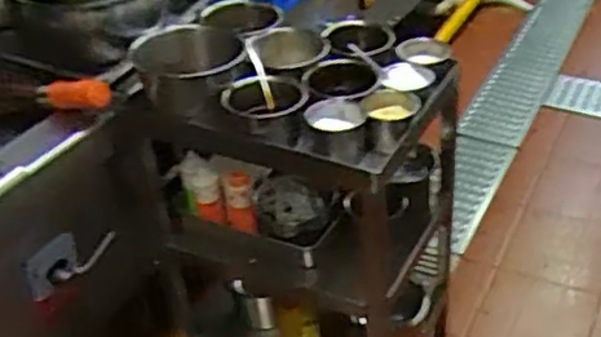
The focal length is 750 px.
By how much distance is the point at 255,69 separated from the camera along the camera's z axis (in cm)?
133.3

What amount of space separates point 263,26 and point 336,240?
0.442 m

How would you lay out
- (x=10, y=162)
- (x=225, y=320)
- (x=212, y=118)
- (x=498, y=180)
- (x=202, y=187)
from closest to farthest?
(x=10, y=162) < (x=212, y=118) < (x=202, y=187) < (x=225, y=320) < (x=498, y=180)

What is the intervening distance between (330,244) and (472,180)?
1.057m

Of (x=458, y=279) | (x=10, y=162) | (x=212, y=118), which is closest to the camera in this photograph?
(x=10, y=162)

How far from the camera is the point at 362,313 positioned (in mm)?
1464

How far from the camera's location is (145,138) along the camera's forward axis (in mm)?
1362

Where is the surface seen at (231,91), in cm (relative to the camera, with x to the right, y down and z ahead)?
(-11.5, -13.5, 134.0)

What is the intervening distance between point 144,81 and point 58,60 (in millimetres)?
219

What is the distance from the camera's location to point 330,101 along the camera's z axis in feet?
4.225

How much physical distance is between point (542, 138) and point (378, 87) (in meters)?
1.471

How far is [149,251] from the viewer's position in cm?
145.4

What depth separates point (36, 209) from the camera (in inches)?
50.12

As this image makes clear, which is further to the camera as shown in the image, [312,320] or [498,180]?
[498,180]

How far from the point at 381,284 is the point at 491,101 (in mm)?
1508

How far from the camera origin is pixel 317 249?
1.447 meters

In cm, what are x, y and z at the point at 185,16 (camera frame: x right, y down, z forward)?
(-22.9, -31.2, 159.4)

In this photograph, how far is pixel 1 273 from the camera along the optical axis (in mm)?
1307

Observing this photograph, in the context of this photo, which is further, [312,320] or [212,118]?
[312,320]

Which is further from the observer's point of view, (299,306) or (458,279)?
(458,279)

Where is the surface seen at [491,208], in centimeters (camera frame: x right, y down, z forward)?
(61.2, 12.9, 233.2)

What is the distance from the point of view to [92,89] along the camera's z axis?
4.369ft

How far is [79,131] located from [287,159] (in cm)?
33.0
